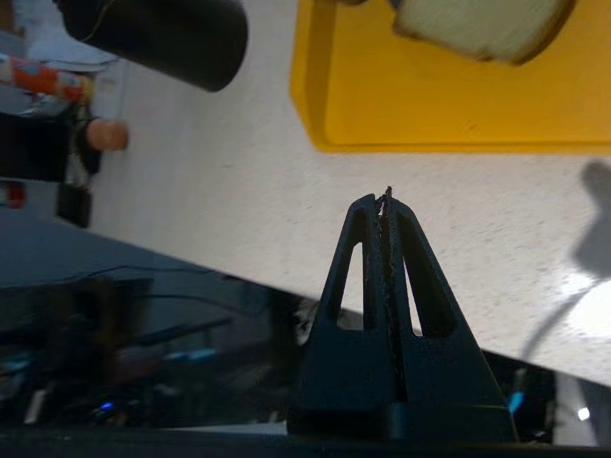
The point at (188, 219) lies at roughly 0.663 m from the camera.
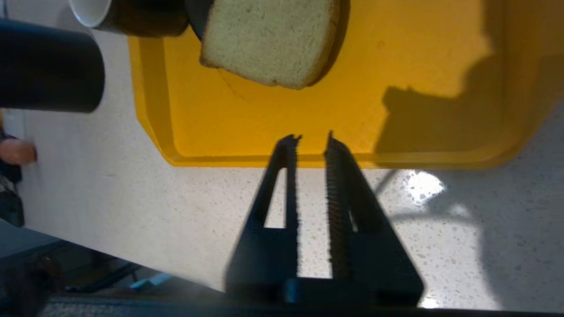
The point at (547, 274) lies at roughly 0.196 m from the camera.
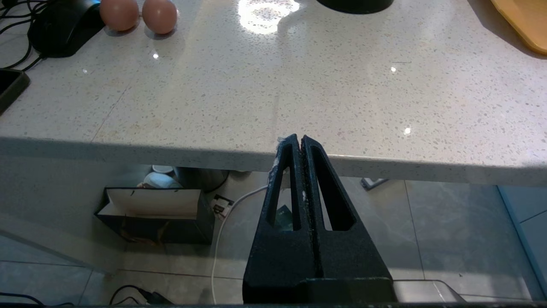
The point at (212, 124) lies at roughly 0.303 m from the camera.
